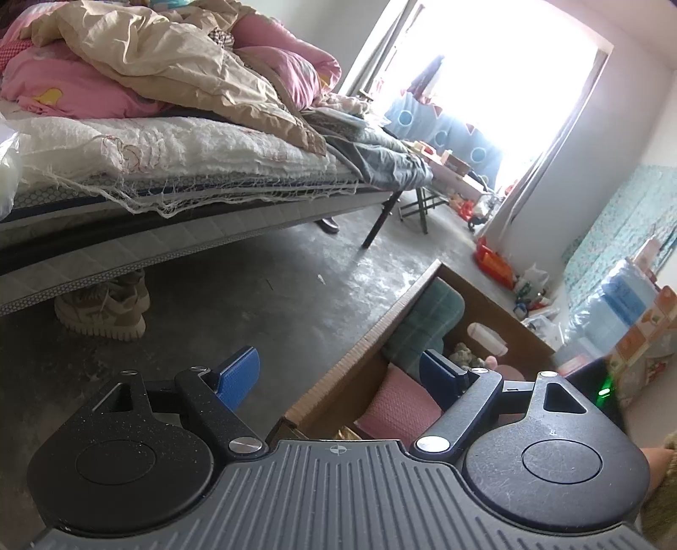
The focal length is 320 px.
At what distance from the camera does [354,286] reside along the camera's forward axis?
1.279 metres

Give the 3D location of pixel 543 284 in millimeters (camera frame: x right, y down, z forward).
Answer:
(1504, 40, 2008)

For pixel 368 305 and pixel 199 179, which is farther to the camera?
pixel 368 305

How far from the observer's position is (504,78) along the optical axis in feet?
8.398

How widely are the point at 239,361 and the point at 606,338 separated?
1.171 metres

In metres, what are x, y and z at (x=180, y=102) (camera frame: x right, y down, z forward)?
(-0.246, -0.273, 0.390)

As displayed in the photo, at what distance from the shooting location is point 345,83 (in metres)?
2.593

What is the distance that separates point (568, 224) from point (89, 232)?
273.0cm

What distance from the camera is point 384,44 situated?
251.7cm

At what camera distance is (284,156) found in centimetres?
51.7

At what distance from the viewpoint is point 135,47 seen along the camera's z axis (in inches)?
12.14

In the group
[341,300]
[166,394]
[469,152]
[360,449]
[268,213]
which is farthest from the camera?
[469,152]

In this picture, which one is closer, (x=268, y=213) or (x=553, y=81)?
(x=268, y=213)

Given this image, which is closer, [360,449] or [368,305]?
[360,449]

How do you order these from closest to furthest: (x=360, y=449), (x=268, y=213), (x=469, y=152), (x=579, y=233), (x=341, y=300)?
1. (x=360, y=449)
2. (x=268, y=213)
3. (x=341, y=300)
4. (x=579, y=233)
5. (x=469, y=152)

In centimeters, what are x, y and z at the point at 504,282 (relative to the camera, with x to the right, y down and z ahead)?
(125.2, 2.8, 218.1)

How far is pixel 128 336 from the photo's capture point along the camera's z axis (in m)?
0.630

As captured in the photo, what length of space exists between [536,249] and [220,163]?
8.133ft

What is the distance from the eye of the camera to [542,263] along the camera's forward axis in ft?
7.066

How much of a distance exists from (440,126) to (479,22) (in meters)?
1.454

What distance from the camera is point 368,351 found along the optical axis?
0.240 m

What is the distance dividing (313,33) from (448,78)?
5.028ft

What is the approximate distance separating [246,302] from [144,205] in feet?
2.070
